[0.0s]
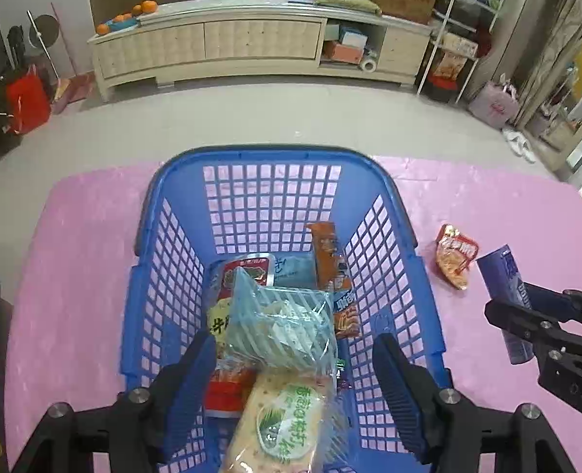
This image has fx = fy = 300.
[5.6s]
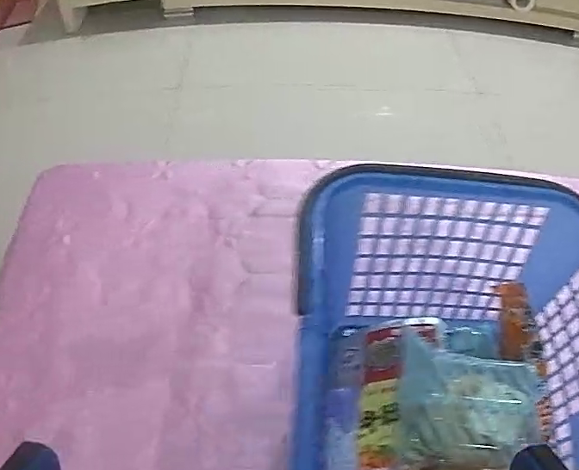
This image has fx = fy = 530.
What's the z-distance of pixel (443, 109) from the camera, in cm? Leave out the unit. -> 120.0
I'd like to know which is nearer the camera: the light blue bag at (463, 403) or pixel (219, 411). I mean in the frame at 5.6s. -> light blue bag at (463, 403)
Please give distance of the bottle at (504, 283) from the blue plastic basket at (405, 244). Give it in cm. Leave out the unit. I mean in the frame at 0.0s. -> 7.2
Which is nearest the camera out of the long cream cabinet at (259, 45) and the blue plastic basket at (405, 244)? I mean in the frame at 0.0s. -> blue plastic basket
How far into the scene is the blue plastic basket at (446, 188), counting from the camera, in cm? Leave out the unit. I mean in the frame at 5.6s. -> 27.4
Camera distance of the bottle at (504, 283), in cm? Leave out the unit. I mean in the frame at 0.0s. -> 15.0
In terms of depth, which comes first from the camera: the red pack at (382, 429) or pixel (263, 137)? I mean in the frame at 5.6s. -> red pack at (382, 429)
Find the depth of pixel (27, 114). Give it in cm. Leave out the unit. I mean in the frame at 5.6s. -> 117.9
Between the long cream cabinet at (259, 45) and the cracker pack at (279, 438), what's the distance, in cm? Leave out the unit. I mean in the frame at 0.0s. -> 144.7
